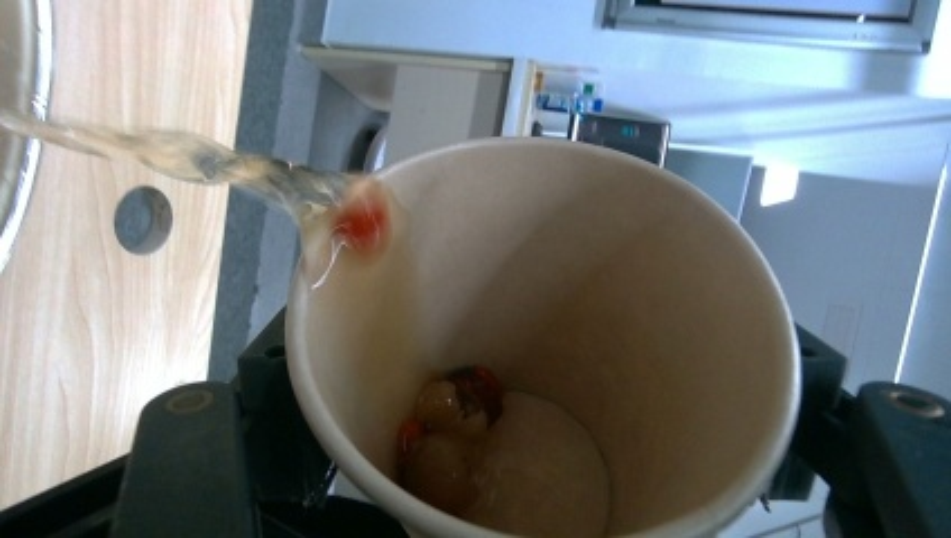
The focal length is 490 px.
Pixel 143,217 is 0 centimetres above the table.
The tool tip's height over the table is 28 centimetres.
